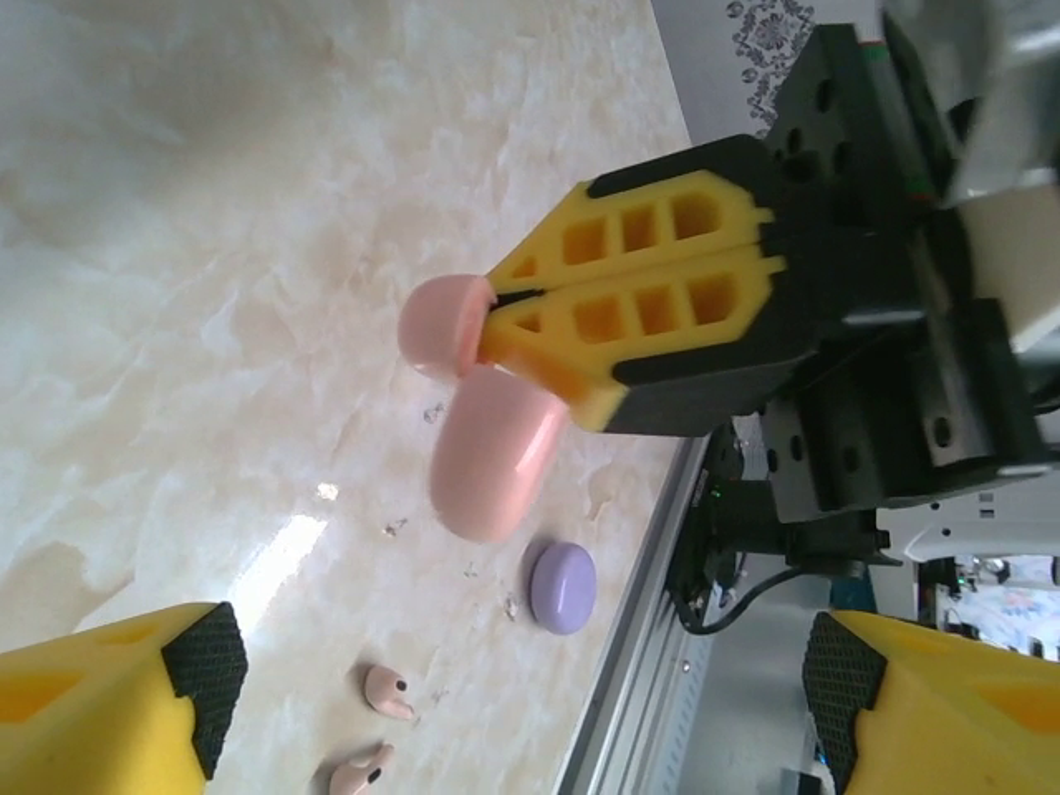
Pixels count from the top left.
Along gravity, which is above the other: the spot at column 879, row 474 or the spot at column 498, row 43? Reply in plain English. It's the spot at column 879, row 474.
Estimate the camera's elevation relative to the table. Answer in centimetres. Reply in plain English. The camera is at 20.2cm.
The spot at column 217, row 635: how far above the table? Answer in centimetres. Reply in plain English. It's 11.8cm up.
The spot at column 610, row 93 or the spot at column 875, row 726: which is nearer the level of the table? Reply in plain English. The spot at column 610, row 93 is lower.
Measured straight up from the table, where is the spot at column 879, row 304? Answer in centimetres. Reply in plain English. It's 18.8cm up.
